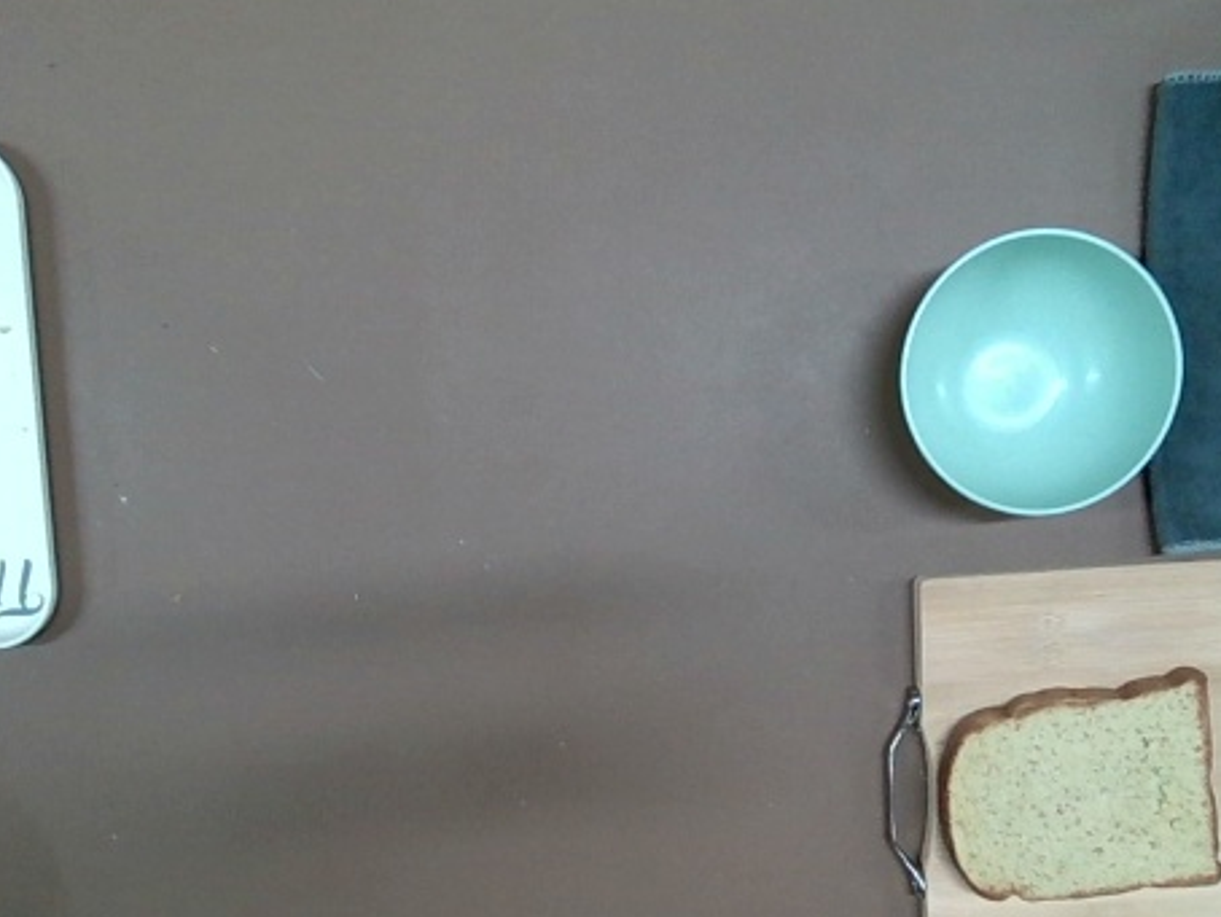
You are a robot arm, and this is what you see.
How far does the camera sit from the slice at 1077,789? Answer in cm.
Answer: about 54.7 cm
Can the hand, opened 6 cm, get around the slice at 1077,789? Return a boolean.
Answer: false
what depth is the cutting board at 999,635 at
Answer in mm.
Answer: about 548 mm
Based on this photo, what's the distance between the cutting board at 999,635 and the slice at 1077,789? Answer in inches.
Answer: about 3.6 in
